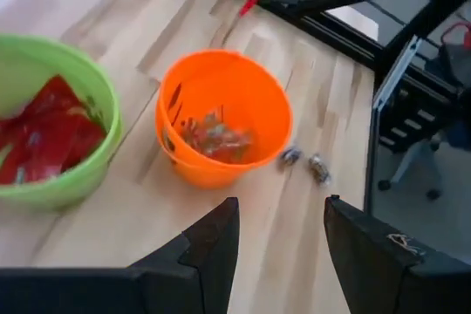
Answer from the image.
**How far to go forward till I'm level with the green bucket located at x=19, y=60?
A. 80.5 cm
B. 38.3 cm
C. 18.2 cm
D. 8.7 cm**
C.

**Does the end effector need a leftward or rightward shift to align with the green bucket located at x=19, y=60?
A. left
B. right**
A.

